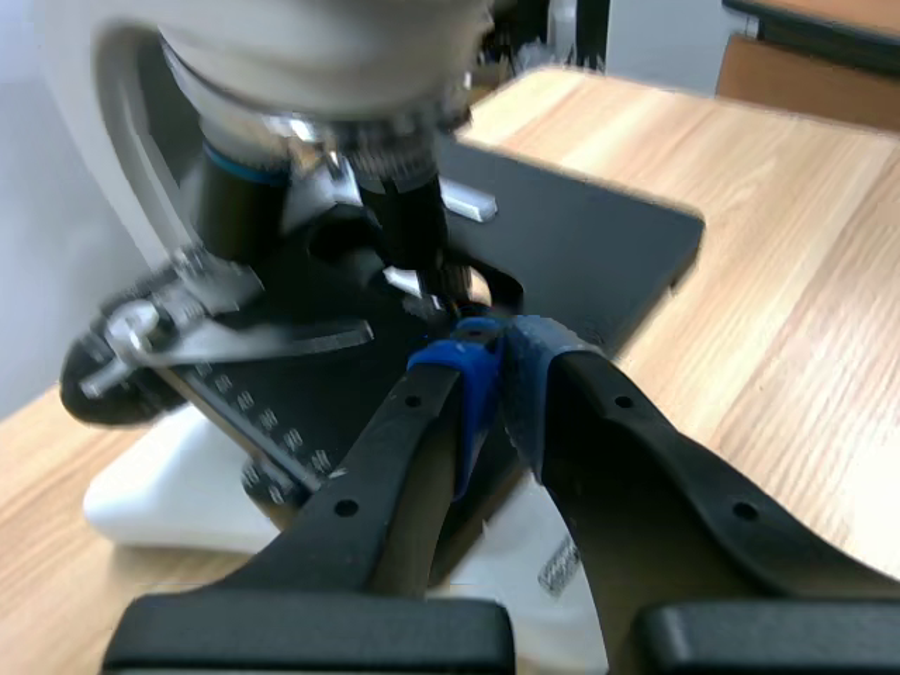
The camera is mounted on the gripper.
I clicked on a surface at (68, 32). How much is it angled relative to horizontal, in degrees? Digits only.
87
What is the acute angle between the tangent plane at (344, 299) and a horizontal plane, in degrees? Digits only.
3
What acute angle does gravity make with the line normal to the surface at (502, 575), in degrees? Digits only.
25
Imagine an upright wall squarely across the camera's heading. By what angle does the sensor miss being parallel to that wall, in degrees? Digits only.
46
